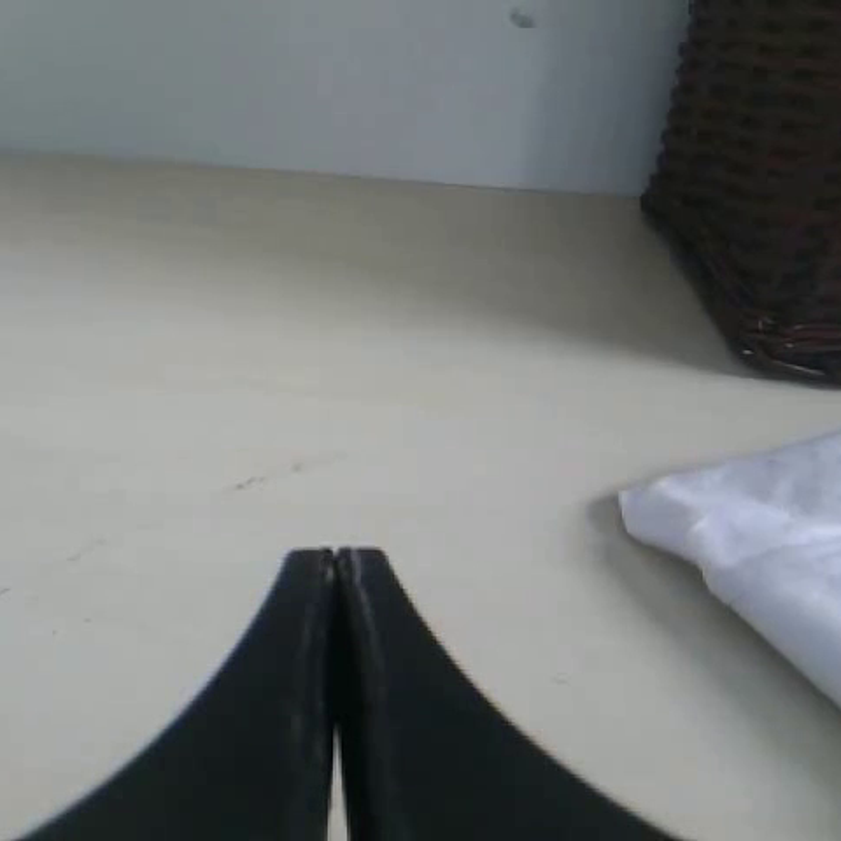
1. Gripper needs to face the basket @ (771, 188). What's the shift across and up/down in inches? Number only. Use signs: + is left and down.
[-8.9, -0.3]
2. How far ahead of your fingertips is the basket @ (771, 188), counting only the way the gripper faces in inches? Number only.
14.0
